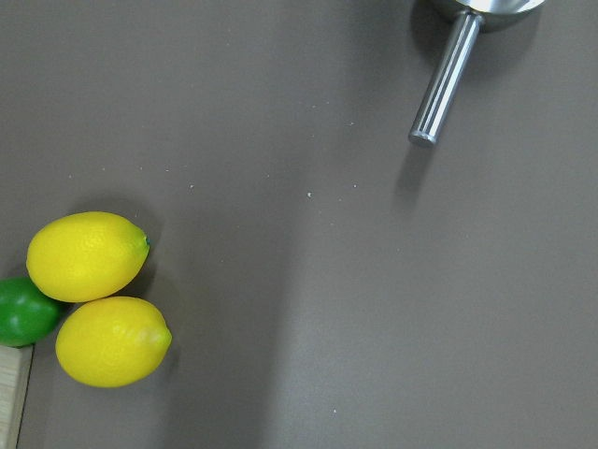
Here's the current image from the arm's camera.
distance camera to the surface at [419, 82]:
13.4 inches
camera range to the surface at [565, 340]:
13.1 inches
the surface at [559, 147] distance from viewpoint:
13.1 inches
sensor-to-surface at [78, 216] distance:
12.8 inches
